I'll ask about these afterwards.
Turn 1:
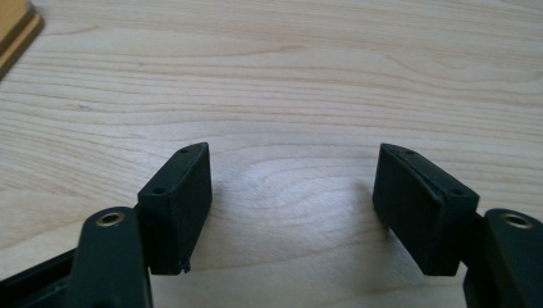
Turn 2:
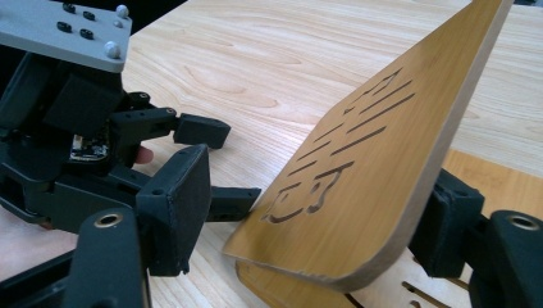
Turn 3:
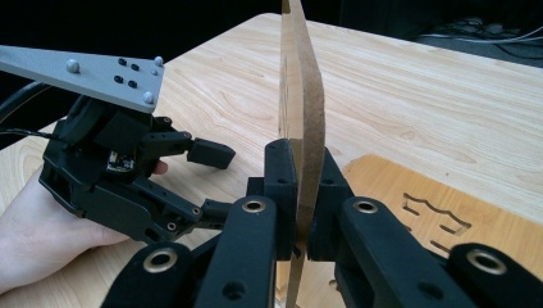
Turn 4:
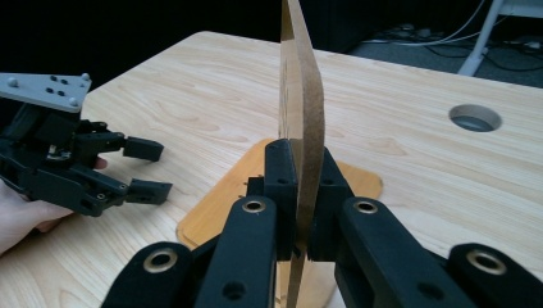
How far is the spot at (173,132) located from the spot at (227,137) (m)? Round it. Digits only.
0.08

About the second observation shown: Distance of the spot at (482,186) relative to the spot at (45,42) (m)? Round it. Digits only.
0.22

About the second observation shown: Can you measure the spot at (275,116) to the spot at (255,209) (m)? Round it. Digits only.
0.10

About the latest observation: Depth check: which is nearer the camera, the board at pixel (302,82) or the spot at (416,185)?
board at pixel (302,82)

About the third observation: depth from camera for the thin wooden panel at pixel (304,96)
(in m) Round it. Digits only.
0.06

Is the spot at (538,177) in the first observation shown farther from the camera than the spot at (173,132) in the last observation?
no

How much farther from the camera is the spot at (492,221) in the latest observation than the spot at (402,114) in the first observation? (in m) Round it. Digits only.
0.09

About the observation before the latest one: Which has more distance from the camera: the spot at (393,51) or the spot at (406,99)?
spot at (393,51)

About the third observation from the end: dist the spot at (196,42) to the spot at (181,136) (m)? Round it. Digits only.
0.20

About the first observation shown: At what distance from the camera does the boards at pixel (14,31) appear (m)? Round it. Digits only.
0.14

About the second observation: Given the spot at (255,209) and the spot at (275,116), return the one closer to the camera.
spot at (255,209)

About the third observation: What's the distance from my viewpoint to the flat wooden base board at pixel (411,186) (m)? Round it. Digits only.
0.22

